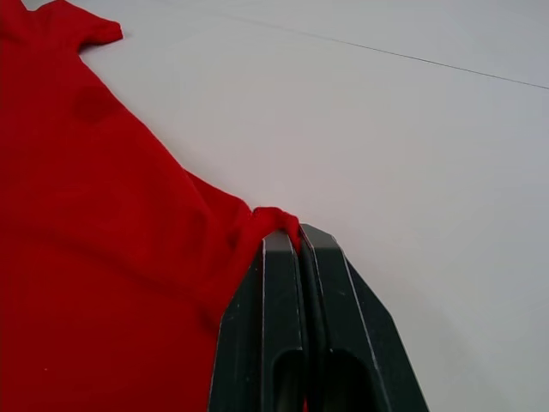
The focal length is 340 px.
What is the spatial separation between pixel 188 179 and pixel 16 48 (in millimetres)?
213

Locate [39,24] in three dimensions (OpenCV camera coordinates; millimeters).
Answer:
(-191, -144, 268)

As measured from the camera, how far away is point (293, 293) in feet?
0.208

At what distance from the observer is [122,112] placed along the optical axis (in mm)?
191

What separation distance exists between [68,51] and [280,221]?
23.3cm

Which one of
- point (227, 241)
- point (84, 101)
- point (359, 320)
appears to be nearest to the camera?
point (359, 320)

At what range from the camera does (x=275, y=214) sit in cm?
11.1

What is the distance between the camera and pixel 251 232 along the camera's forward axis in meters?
0.110

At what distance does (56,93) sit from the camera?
0.684ft

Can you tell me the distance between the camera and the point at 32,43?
248mm

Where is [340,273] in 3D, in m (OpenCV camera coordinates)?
(0.013, 0.014, 0.068)

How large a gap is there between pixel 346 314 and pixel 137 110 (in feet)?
0.680

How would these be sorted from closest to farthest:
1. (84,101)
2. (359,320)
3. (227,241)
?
(359,320)
(227,241)
(84,101)

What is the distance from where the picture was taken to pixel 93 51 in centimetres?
28.9

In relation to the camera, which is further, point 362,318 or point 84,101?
point 84,101

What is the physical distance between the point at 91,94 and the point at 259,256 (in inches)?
7.39

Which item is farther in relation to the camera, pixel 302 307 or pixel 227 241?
pixel 227 241

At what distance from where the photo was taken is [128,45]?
0.293m

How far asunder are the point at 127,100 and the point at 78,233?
0.131 metres

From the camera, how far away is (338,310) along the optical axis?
61mm

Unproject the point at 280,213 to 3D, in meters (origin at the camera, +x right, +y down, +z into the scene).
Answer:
(0.002, 0.003, 0.108)

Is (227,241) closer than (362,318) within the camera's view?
No

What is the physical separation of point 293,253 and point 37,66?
253 mm
